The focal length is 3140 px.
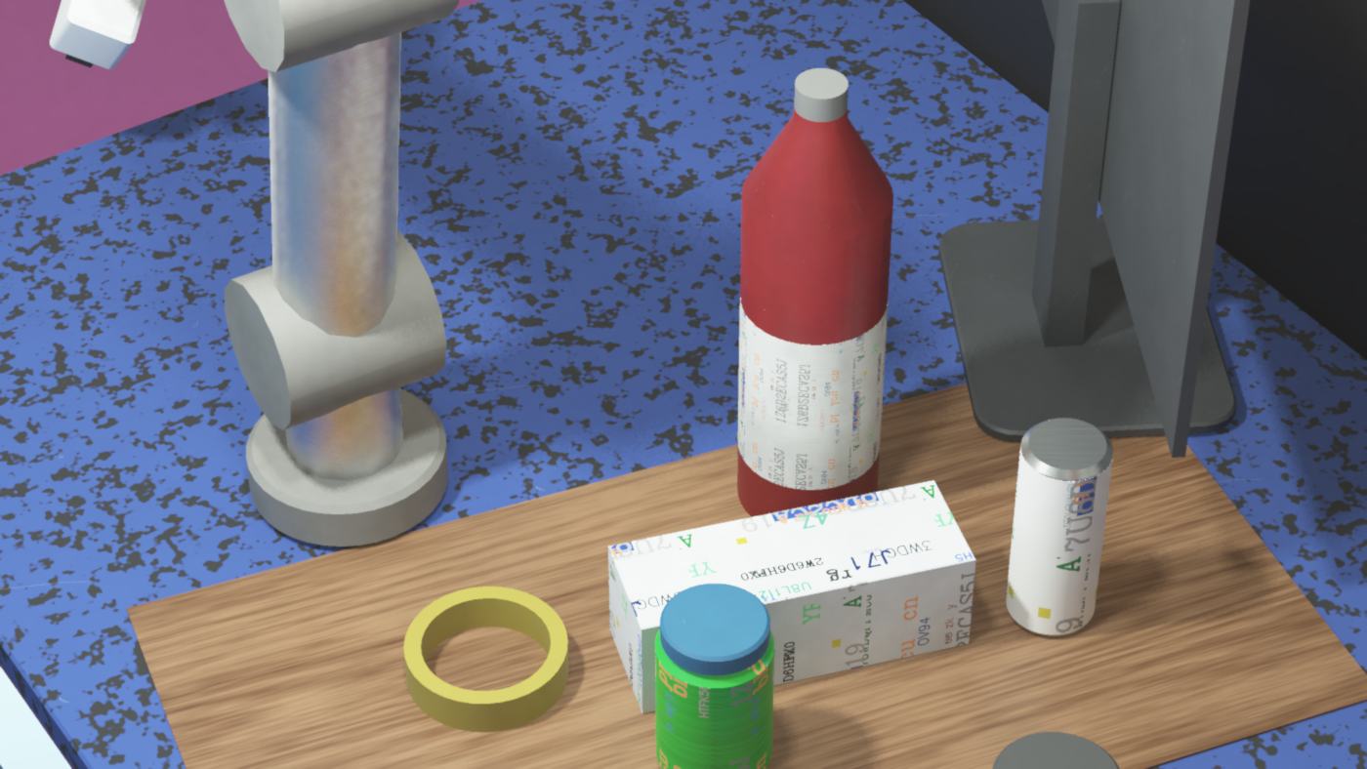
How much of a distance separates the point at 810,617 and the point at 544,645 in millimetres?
165

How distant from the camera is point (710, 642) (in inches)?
67.37

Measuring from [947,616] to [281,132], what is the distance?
0.481 m

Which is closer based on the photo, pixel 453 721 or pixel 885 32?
pixel 453 721

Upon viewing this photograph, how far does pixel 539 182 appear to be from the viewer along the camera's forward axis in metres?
2.214

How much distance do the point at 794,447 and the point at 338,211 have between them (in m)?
0.320

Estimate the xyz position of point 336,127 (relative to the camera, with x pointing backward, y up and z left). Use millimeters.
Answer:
(-1714, 141, 190)

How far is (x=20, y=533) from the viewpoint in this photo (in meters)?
1.942

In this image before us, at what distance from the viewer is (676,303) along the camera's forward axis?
2111 millimetres

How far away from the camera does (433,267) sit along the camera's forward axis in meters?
2.140

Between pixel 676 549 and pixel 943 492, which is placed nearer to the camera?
pixel 676 549

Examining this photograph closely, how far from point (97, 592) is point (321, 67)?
40.4cm

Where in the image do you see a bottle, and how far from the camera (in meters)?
(812, 308), 1.817 meters

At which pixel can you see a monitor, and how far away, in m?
(1160, 219), 1.804 m

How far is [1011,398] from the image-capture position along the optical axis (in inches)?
79.50

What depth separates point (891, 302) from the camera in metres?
2.113

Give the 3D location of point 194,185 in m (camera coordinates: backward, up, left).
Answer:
(-2.210, 0.140, 0.345)

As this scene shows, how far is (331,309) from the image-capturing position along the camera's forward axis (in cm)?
182.5

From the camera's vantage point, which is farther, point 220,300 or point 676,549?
point 220,300
